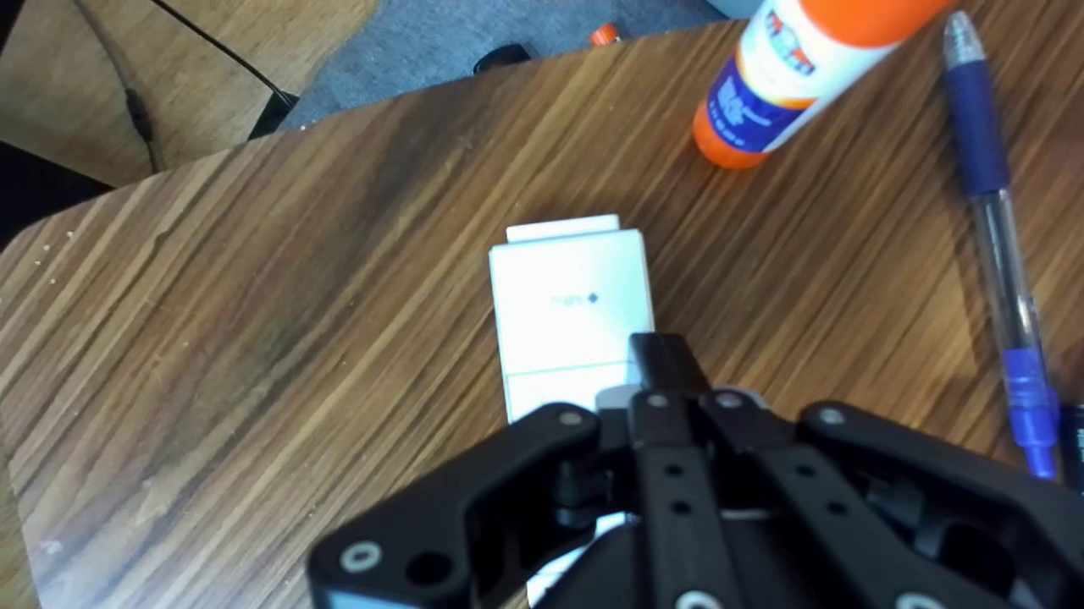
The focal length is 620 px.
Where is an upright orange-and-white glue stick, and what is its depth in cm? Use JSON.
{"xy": [792, 80], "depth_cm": 13.3}
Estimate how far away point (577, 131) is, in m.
0.195
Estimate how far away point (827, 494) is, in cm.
9.1
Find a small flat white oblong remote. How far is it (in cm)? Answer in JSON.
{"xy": [572, 305], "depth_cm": 18.1}
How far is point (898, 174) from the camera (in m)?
0.195
